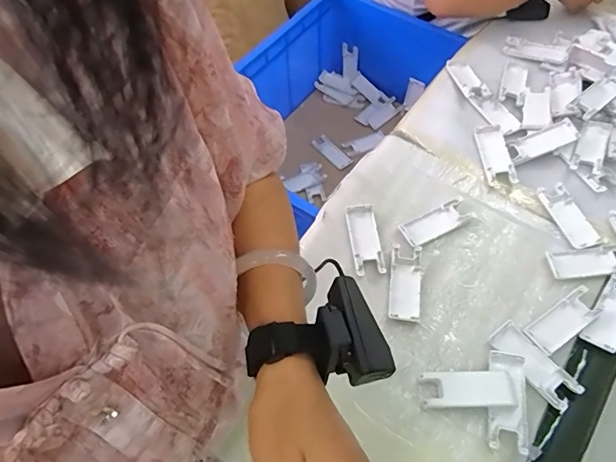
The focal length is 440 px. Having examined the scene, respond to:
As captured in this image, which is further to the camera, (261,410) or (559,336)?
(559,336)

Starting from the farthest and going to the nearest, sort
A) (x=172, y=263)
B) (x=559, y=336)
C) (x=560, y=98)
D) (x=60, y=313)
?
(x=560, y=98) → (x=559, y=336) → (x=172, y=263) → (x=60, y=313)

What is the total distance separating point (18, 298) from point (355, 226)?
47.7 cm

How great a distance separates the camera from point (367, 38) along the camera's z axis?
1018 mm

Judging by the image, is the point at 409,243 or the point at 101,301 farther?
the point at 409,243

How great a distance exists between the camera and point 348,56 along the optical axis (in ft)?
3.549

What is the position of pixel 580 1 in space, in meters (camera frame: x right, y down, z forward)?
(0.511, -0.430, 0.825)

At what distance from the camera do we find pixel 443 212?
62.6 centimetres

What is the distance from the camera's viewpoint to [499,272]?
0.581m

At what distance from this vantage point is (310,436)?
0.808 ft

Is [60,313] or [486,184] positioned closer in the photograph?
[60,313]

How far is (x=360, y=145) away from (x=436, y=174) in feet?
1.305

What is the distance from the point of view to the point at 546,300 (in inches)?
21.96

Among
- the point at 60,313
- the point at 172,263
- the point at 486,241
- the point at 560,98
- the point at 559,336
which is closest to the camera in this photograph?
the point at 60,313

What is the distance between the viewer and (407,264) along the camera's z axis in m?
0.590

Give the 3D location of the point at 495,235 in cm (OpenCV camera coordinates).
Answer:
(25.8, 0.6, 60.7)

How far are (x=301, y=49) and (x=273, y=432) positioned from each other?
92.3 cm

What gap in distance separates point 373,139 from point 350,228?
482 millimetres

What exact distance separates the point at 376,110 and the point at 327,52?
0.626 ft

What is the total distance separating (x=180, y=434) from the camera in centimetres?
29.1

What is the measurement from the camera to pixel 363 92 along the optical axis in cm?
110.2

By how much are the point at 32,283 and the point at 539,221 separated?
61.8 cm

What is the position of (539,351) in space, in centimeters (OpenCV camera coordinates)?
(27.5, 14.3, 52.4)
